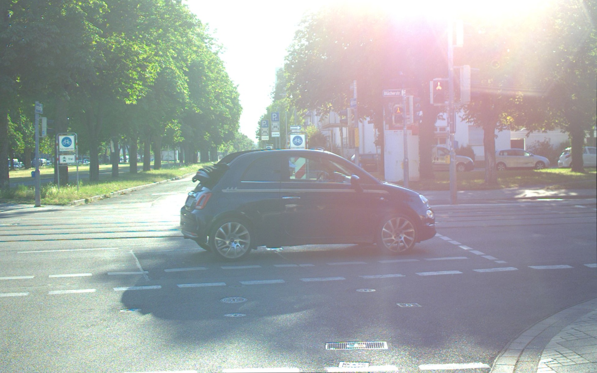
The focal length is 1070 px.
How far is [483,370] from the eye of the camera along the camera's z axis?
7.51 metres

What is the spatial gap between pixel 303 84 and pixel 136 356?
4970cm

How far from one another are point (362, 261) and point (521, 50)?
19.5 m

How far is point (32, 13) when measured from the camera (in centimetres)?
3771

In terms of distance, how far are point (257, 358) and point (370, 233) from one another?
6.53 m

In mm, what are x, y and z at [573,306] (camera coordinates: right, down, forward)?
(2688, 1195, 10325)

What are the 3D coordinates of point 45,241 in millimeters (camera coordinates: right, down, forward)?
(-4118, 967, 17504)

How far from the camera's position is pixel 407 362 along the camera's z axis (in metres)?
7.83

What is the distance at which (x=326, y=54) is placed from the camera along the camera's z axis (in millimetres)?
44748

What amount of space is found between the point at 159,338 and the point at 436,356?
7.78ft

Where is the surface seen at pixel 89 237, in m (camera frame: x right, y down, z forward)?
(-3.53, 0.94, 18.16)

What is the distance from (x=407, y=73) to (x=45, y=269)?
27.3 metres

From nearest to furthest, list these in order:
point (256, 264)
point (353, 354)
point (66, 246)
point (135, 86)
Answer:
point (353, 354), point (256, 264), point (66, 246), point (135, 86)

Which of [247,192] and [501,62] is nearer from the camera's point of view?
[247,192]

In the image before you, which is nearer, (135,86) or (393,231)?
(393,231)

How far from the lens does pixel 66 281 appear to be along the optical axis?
12.7 metres

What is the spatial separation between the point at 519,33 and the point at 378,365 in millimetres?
25904

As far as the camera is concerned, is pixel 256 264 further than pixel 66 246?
No

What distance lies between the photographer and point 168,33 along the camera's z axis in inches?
1977

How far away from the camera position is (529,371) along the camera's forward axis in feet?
24.5

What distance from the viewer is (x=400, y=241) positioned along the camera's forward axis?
14.7 metres

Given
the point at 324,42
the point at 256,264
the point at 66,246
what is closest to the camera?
the point at 256,264

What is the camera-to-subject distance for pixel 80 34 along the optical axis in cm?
3783
